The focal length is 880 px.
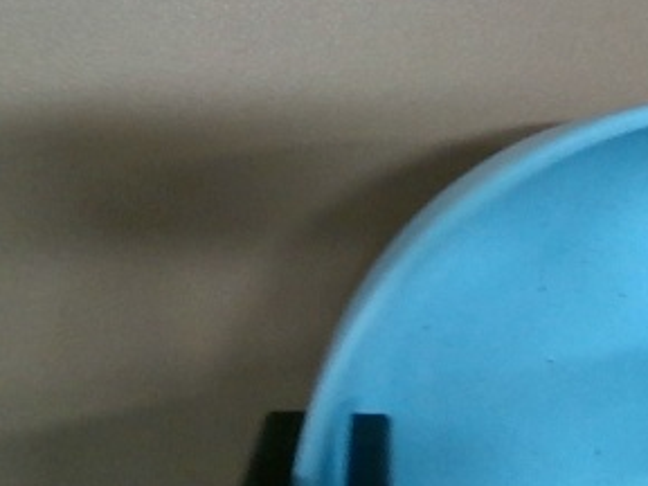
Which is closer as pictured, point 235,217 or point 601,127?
point 601,127

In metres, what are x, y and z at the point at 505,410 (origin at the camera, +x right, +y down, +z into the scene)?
(0.037, 0.034, 0.182)

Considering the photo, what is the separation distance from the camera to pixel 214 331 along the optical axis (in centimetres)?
17.9

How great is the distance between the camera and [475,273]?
0.562 ft

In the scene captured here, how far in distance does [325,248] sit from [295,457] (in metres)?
0.043

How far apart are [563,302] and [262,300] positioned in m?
0.061

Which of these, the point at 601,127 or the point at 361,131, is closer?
the point at 601,127

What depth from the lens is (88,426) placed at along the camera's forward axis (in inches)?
7.14

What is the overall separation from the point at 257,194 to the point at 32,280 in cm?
4.6

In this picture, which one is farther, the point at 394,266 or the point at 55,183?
the point at 55,183

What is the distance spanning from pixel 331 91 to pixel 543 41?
0.044 m

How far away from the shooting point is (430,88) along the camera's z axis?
0.171 m

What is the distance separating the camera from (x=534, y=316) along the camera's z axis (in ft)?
0.579

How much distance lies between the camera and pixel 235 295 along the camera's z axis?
0.582ft

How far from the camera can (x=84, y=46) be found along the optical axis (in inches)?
6.33

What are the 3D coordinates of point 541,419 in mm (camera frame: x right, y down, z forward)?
(45, 36, 183)

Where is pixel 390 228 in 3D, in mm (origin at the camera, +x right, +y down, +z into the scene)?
(14, -3, 177)

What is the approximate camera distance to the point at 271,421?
6.46 inches

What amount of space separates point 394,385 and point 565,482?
0.045 m

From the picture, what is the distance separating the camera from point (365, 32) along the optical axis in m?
0.166
